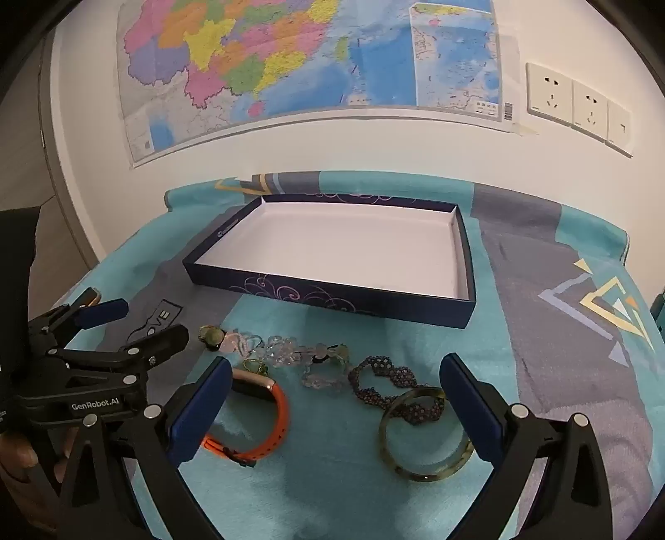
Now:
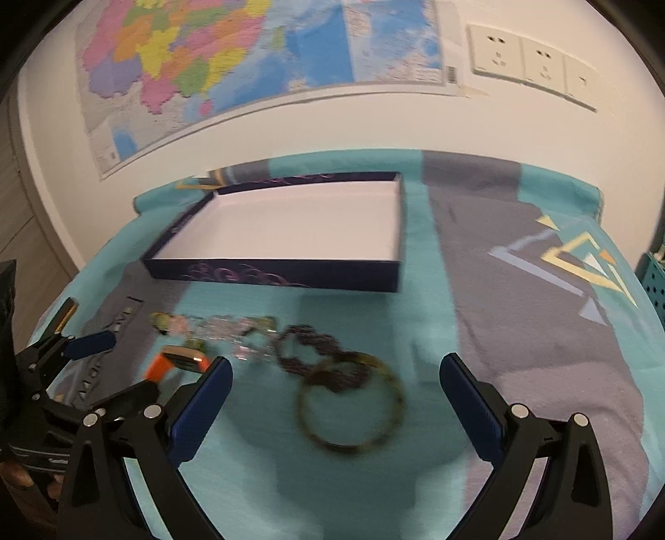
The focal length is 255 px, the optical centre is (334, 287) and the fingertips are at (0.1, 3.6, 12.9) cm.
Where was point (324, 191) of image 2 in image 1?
[380, 213]
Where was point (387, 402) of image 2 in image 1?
[461, 434]
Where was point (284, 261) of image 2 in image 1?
[353, 287]
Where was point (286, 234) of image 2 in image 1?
[346, 255]
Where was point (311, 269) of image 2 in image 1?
[382, 299]
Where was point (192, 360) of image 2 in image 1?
[264, 388]
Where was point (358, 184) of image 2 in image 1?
[415, 211]
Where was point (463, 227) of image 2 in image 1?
[514, 266]
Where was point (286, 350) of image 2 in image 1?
[362, 380]
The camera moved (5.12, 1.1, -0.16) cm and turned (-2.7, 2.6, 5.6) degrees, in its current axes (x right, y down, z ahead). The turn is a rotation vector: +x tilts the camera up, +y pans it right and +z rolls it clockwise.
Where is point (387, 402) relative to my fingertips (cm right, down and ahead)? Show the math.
Match in image 1: (461, 434)
Lens distortion: too large to triangulate
Depth by eye ≈ 13.7 cm
Right of the camera ≈ 3.2 cm
Down from the camera ≈ 6.8 cm
From the fingertips = (right, down, depth) - fingertips = (3.2, 6.8, 13.7) - (0.1, 3.6, 12.9) = (3.1, 3.2, 0.8) cm
Between the fingers? no
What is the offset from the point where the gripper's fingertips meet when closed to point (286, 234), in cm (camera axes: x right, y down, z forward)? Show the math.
Match in image 1: (346, 255)
Lens distortion: small
Without the rotation = (346, 255) rotated by (2.7, -2.6, -5.6) degrees = (331, 242)
Disparity in x = 331 - 286 = 45 px
Pixels from centre = 331 - 334 = -3 px
Depth = (focal length * move right - pixels from centre * move ahead) / disparity = (255 * 5.12 - (-3) * (-0.16)) / 45 = (1305.6 - 0.48) / 45 = 1305.12 / 45 = 29.0 cm
Right of the camera ≈ -5.5 cm
Down from the camera ≈ -6.2 cm
From the fingertips = (right, down, depth) - fingertips = (-5.5, -6.2, 29.0) - (0.1, 3.6, 12.9) = (-5.6, -9.8, 16.1) cm
Between the fingers? no
